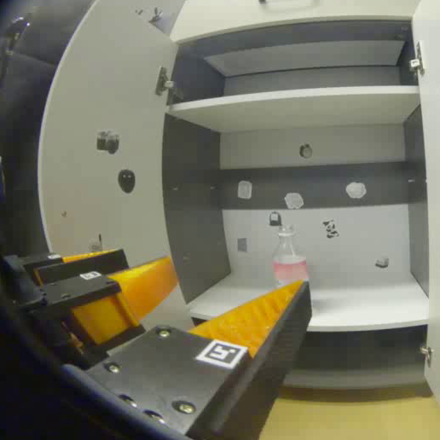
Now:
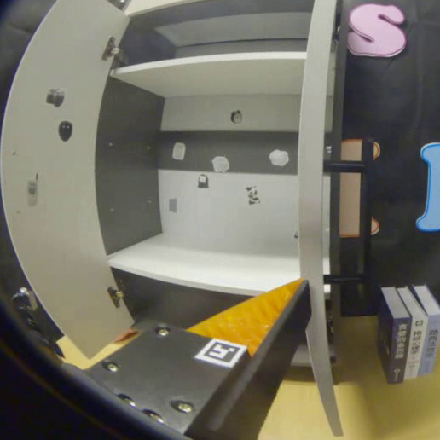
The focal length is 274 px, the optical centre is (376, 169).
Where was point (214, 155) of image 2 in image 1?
[286, 192]
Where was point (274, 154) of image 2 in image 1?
[350, 187]
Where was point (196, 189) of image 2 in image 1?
[268, 227]
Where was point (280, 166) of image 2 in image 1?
[357, 198]
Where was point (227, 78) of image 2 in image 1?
[297, 114]
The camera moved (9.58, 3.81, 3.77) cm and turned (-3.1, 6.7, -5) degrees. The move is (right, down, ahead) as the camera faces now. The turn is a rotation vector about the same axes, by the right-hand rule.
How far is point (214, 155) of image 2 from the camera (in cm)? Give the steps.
Match in image 1: (286, 192)
Lens distortion: too large to triangulate
Depth ~ 62.6 cm
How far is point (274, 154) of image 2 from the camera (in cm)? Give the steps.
Match in image 1: (350, 187)
Lens distortion: too large to triangulate
Depth ~ 65.9 cm
